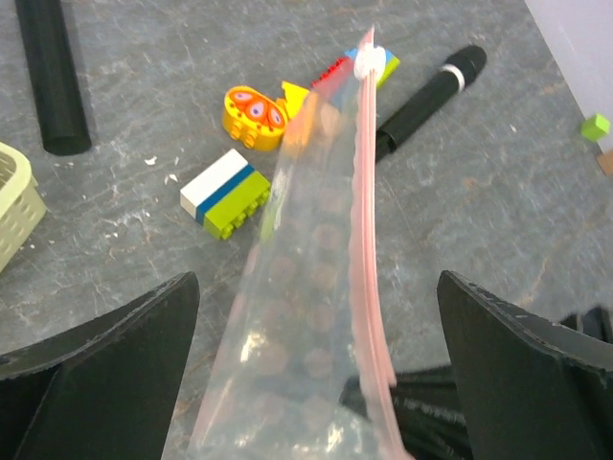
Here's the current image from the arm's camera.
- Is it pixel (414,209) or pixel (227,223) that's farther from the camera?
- Pixel (414,209).
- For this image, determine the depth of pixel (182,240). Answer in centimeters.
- 37.1 centimetres.
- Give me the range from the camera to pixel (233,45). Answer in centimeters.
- 45.2 centimetres.
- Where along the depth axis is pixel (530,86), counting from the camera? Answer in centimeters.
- 57.7 centimetres.
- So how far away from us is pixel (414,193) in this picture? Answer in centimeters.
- 45.8 centimetres.
